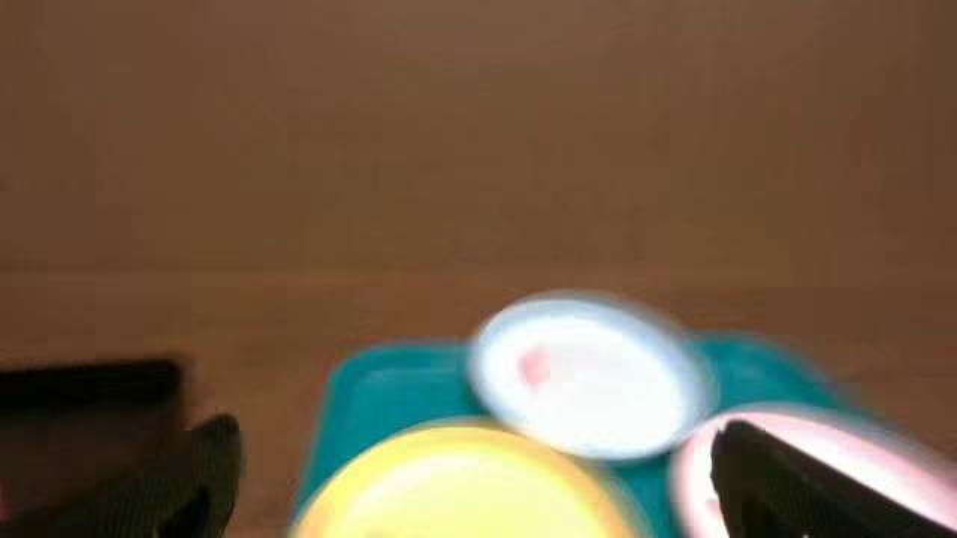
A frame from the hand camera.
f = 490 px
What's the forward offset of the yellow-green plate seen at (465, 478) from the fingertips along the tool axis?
15.4 cm

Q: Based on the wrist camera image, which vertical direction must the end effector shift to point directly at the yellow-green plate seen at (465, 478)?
down

